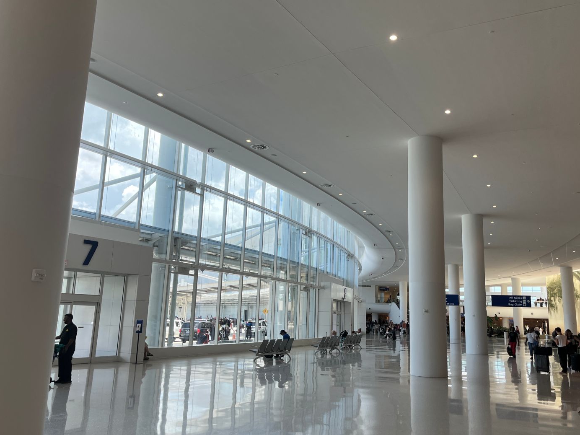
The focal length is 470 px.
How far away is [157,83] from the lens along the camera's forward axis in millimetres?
10039

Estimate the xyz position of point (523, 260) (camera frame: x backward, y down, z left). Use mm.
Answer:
(-35361, 3280, -17813)

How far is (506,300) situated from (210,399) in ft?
104

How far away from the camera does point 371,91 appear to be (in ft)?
31.9

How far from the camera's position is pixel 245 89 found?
9.96 meters

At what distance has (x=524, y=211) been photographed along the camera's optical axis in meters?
20.1

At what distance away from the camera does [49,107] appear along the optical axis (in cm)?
396

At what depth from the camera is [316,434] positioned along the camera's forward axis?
5532 millimetres

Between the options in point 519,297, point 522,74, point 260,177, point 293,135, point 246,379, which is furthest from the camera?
point 519,297

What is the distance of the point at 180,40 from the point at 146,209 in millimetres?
8618

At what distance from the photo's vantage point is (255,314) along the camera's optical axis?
70.4 feet

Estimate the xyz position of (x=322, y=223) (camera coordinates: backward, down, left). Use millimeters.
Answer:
(-29761, 386, -2096)

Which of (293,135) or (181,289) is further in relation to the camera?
(181,289)

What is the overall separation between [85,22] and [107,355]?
37.5 ft

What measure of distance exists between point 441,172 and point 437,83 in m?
3.21

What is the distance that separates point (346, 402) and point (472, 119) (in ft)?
23.3

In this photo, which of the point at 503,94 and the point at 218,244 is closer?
the point at 503,94

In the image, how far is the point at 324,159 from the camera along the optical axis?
564 inches

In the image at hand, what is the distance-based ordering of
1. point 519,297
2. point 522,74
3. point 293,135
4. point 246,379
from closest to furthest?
point 522,74 < point 246,379 < point 293,135 < point 519,297

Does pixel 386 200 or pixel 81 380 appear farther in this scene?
pixel 386 200

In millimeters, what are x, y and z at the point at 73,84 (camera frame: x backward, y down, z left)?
(-4151, -1157, 1876)

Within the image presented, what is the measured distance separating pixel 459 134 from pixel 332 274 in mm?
20297

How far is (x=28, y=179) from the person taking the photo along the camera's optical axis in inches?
148
